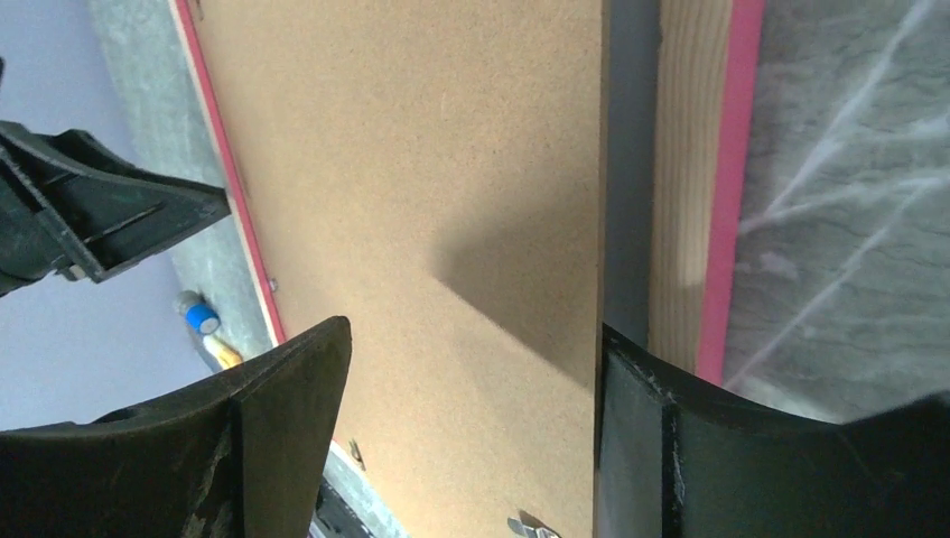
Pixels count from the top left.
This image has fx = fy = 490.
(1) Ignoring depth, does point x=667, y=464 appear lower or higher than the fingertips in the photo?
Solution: Point x=667, y=464 is lower in the photo.
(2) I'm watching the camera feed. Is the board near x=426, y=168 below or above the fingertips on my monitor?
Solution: The board near x=426, y=168 appears above the fingertips in the camera image.
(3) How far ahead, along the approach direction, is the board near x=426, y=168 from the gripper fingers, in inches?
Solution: Estimated 1.7 in.
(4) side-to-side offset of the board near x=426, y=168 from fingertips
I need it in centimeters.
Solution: Estimate: 1.3 cm left.
